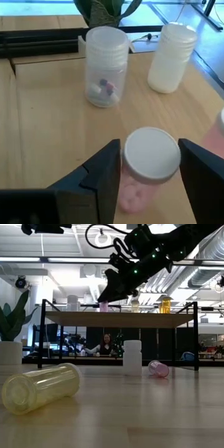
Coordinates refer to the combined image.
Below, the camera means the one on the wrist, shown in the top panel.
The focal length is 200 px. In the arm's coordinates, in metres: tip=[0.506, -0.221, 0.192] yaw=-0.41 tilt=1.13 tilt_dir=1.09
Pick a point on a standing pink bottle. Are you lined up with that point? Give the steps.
Standing pink bottle: pixel (142, 187)
Spot straight below the gripper: (152, 147)
Offset right in the image ~ -0.007 m
Offset up in the image ~ -0.022 m
Image right, in the arm's axes = (cos(yaw), sin(yaw)) = (cos(-0.41), sin(-0.41)) = (0.917, -0.399)
Image up, in the arm's axes = (-sin(yaw), cos(yaw)) = (0.399, 0.917)
Move = offset right * image right + offset up * image up = -0.007 * (0.917, -0.399) + (-0.022) * (0.399, 0.917) = (-0.015, -0.017) m
New position = tip + move = (0.506, -0.221) + (-0.015, -0.017) = (0.491, -0.238) m
Length of the move = sqrt((-0.015)**2 + (-0.017)**2) = 0.023 m
Lined up (within 0.02 m)? 0.023 >= 0.02, so no
